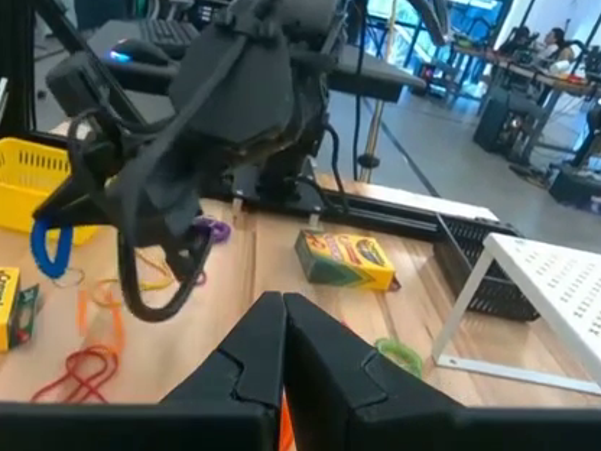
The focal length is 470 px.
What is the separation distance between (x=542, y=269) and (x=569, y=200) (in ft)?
13.193

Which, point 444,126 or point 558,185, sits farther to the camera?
point 444,126

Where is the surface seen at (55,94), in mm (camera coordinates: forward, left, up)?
(277, 153, 82)

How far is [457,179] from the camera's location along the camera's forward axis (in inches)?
145.23

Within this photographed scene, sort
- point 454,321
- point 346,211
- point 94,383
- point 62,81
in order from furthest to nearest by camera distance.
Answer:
point 346,211, point 454,321, point 94,383, point 62,81

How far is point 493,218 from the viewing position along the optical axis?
79.4 cm

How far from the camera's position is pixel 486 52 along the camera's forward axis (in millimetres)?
4618

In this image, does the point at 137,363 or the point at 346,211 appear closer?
the point at 137,363

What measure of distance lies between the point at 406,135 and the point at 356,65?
3515 millimetres

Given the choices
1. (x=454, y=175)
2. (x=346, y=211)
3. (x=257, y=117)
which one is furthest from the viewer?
(x=454, y=175)

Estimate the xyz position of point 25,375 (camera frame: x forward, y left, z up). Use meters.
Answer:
(0.314, 0.198, -0.108)

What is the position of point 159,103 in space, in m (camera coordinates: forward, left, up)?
(1.008, 0.312, 0.270)

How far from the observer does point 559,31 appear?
419.7 centimetres

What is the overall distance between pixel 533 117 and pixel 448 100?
1131 millimetres

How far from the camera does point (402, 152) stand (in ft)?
12.749

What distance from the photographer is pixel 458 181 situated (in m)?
3.690

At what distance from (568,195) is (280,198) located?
3869mm

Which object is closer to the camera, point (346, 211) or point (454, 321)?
point (454, 321)

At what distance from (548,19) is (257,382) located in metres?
5.299

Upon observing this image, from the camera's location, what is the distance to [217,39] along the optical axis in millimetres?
247

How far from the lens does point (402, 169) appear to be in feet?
11.664

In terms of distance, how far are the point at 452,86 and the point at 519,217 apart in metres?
2.327

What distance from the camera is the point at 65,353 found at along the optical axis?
0.341 meters
